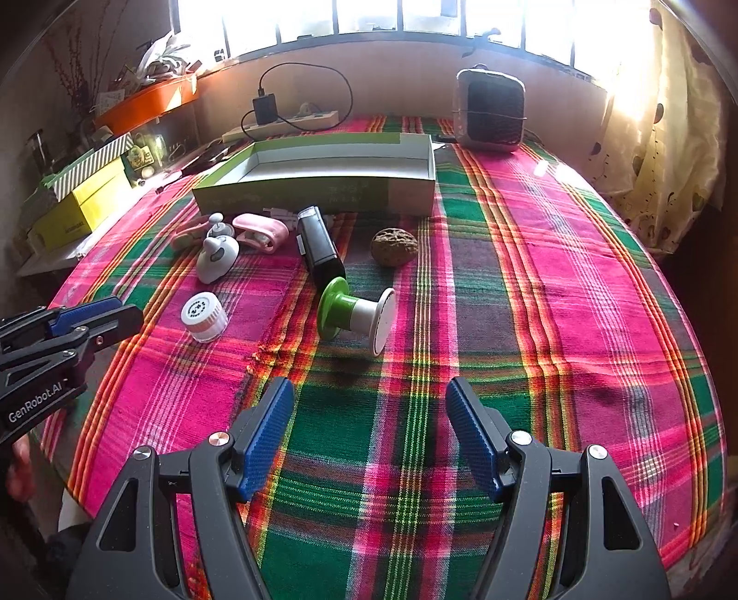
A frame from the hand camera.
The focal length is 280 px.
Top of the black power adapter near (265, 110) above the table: 0.085 m
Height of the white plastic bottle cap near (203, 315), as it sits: 0.018 m
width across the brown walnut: 0.030 m
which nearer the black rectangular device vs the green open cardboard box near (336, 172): the black rectangular device
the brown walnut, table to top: 0.022 m
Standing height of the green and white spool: 0.030 m
